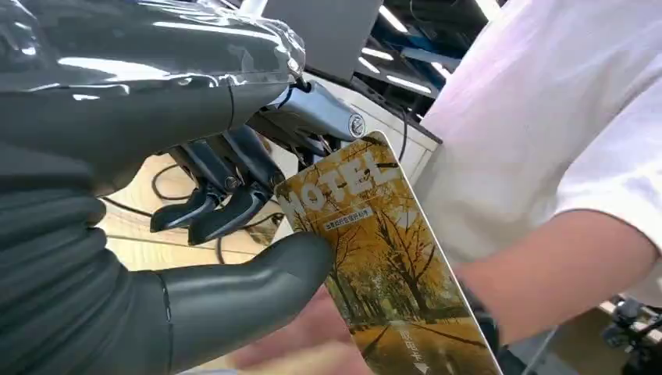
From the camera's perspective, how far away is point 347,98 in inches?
17.19

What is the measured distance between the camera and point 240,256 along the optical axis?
16.55 inches

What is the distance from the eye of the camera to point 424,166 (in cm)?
57.0

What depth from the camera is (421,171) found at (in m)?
0.57
